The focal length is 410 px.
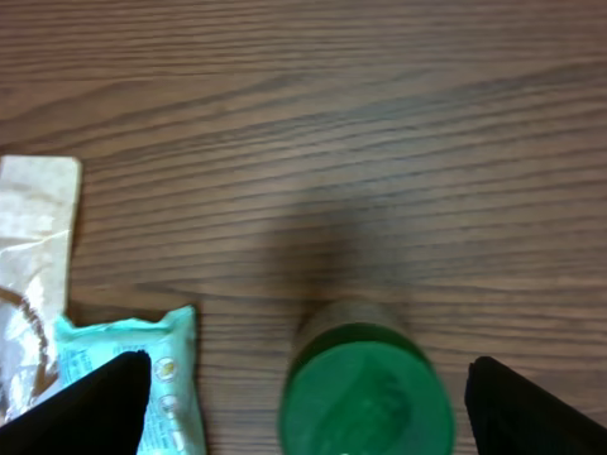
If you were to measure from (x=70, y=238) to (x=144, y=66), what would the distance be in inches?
4.24

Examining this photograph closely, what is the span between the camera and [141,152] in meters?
0.240

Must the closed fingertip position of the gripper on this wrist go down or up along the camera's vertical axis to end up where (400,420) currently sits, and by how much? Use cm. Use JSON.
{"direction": "down", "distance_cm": 3.0}

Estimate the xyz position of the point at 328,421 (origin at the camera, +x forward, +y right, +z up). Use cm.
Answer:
(13.9, 0.8, -6.6)

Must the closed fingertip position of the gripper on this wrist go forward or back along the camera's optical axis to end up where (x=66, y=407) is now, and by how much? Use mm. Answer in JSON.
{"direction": "back", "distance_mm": 28}

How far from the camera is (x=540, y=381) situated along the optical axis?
22.5cm

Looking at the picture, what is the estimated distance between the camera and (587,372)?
0.224 metres

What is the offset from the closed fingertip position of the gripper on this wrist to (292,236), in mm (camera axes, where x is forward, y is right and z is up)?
(139, -8, 29)

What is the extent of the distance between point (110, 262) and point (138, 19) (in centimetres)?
14.3

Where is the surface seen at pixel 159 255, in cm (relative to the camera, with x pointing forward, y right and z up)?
(23.9, -8.3, -1.6)

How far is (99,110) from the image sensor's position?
241mm

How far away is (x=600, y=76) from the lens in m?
0.223

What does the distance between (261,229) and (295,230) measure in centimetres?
2.0

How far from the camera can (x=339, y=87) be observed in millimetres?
232

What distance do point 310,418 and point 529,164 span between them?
181 mm

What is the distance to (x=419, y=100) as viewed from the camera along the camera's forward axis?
0.752 ft

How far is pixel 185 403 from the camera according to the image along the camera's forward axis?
0.219 m

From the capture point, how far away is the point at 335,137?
232 mm

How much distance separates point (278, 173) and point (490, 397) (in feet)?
0.569

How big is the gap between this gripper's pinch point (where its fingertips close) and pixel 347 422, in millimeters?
55

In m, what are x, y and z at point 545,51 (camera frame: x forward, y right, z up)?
(0.225, 0.136, 0.099)

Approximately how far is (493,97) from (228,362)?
21.2 cm
